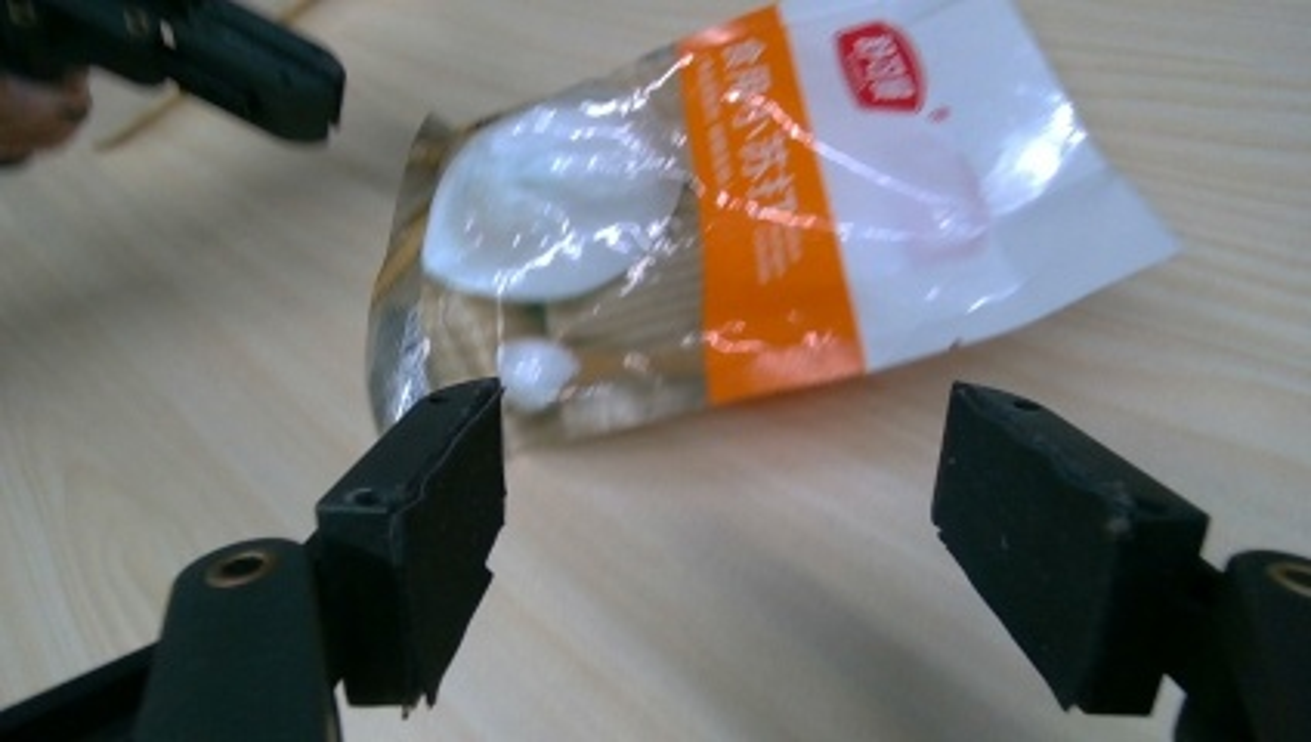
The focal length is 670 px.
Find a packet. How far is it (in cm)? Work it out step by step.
Location: (793, 208)
Edge pixels: (371, 326), (1075, 112)
Size in the image = sqrt((1075 - 371)^2 + (326 - 112)^2) = 736 px
True size ≈ 21.1 cm
Distance = focal length * true size / size in the image = 670 * 21.1 / 736 = 19.2 cm
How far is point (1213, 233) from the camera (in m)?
0.168
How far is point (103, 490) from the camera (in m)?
0.223
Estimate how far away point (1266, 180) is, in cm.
17.1
